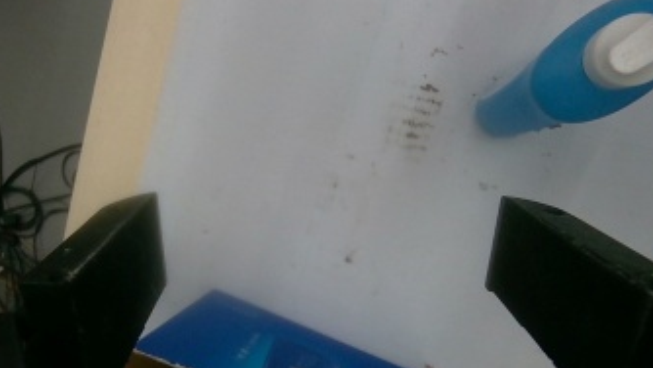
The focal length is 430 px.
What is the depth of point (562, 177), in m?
0.374
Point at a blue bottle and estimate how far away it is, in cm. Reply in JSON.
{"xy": [612, 55], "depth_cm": 19.2}
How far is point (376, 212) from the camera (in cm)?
41.5
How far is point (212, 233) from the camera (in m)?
0.459
